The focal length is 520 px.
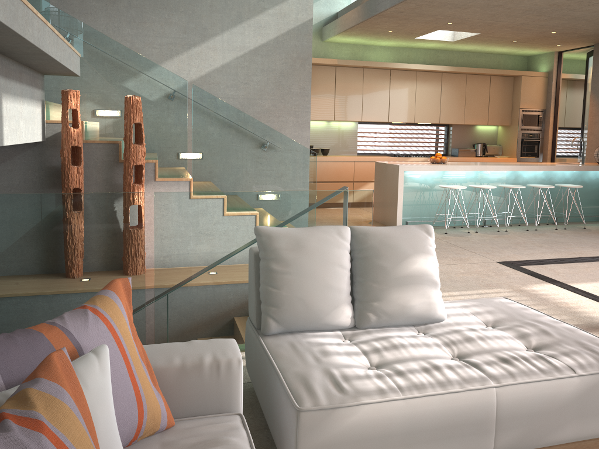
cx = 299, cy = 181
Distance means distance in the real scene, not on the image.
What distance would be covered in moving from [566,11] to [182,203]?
6021 mm

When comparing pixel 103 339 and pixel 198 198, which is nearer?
pixel 103 339

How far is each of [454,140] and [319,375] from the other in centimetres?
897

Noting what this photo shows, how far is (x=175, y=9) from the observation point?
609 centimetres

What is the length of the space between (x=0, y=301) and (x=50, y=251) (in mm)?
356

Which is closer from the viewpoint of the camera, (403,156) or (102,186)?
(102,186)

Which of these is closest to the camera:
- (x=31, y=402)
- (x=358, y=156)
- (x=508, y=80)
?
(x=31, y=402)

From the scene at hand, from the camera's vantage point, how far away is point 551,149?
1003 centimetres

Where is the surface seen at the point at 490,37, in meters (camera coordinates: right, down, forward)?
(3.17, -2.38, 8.59)

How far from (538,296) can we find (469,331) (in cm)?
224

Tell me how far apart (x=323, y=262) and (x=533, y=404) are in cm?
103

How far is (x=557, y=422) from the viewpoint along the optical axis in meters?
2.04

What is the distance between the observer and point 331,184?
901cm

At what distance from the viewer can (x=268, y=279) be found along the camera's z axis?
2387mm

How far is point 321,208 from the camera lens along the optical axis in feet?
10.4

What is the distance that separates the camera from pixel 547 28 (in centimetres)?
779

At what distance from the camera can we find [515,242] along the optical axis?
651cm

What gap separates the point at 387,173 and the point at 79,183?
170 inches

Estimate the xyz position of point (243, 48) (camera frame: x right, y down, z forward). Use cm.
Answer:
(-69, -163, 635)

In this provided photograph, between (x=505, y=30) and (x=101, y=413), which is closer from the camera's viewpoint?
(x=101, y=413)

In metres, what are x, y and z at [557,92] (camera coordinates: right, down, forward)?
(4.96, -1.70, 9.92)

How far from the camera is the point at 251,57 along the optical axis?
21.0ft

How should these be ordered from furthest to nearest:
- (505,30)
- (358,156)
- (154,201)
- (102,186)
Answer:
(358,156), (505,30), (102,186), (154,201)
